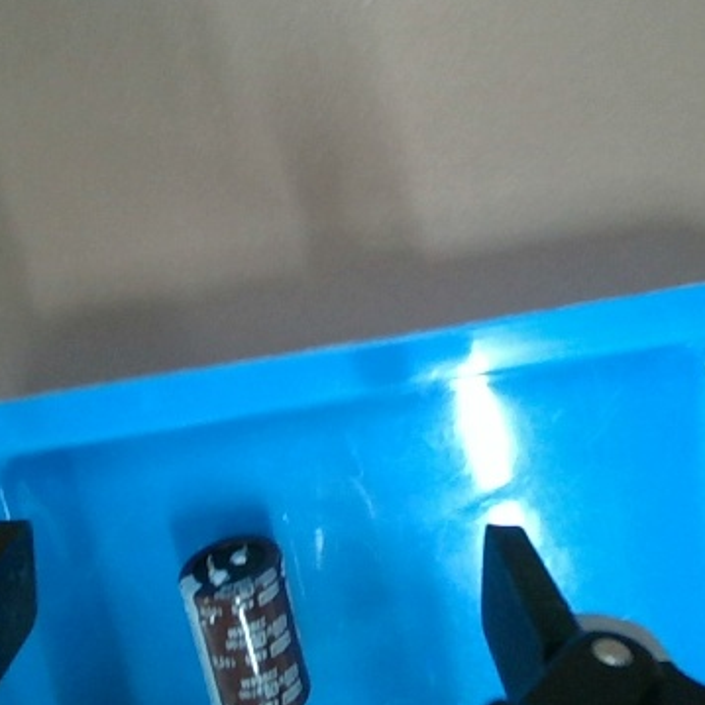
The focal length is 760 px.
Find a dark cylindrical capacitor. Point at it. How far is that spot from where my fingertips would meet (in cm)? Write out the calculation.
Where the fingertips would meet: at (258, 565), depth: about 16.4 cm
Dark cylindrical capacitor: at (248, 633), depth: about 20.7 cm
Forward = object depth - fingertip depth = 20.7 - 16.4 = 4.3 cm
Right of the fingertips: about -0.6 cm
Down from the fingertips: about 3.5 cm
Distance = sqrt(forward^2 + right^2 + down^2) = sqrt(4.3^2 + (-0.6)^2 + 3.5^2) = 5.6 cm
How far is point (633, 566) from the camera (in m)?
0.236
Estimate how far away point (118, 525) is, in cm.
23.1
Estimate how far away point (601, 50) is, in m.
0.207
